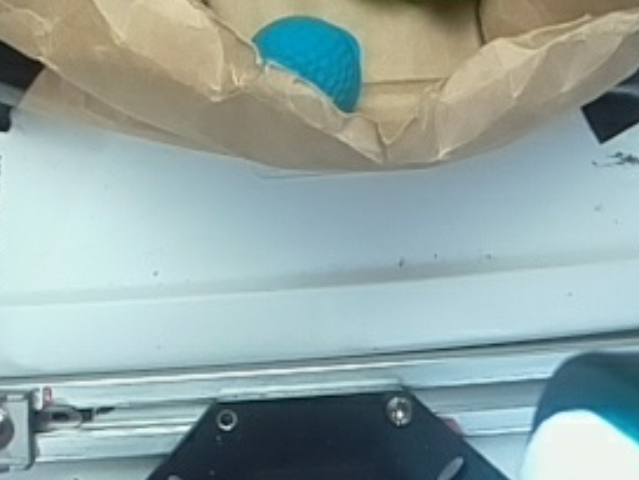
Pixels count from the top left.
Is the separation between the spot at <600, 321> and the camera under 20cm? Write 1 for yes and 0 for no.
0
depth check: the spot at <172, 236> beyond the brown paper bin at <113, 38>? Write 1 for yes and 0 for no.
1
